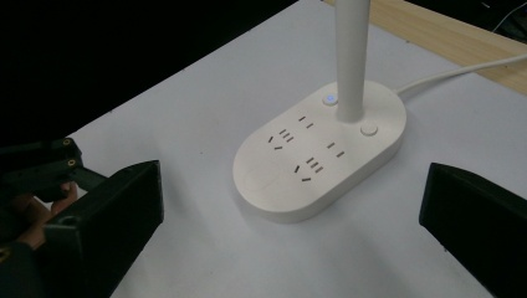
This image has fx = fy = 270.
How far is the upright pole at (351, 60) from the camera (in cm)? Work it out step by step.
Physical size ≈ 2.1 cm
Edges: (337, 60), (366, 60)
Size in pixels = 366 - 337 = 29 px
Depth = focal length * physical size / size in pixels = 270 * 2.1 / 29 = 19.6 cm
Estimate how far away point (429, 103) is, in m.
0.285
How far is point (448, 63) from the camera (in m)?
0.309
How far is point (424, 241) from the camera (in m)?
0.213
